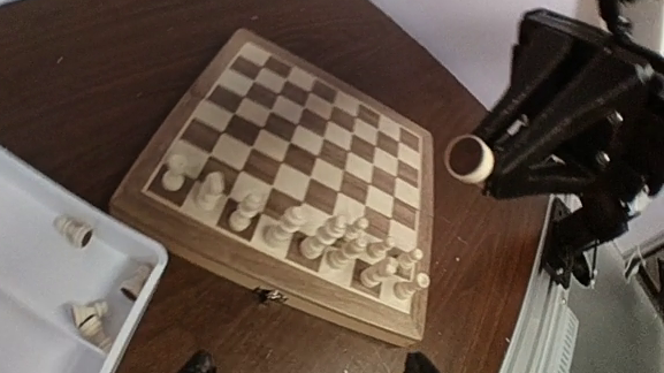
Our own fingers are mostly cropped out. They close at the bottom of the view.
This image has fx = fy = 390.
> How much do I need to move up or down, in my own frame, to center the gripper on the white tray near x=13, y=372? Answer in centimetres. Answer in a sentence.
In the eye-in-hand camera, the up/down gap between the gripper's aim and the white tray is 11.2 centimeters down.
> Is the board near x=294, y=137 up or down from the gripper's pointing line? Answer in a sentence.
In the gripper's frame, the vertical direction toward the board near x=294, y=137 is down.
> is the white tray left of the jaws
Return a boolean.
true
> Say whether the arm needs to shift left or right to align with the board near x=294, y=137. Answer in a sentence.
Relative to the end effector, the board falls on the left.
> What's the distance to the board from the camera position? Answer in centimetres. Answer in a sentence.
The board appears at a camera distance of 38.6 centimeters.
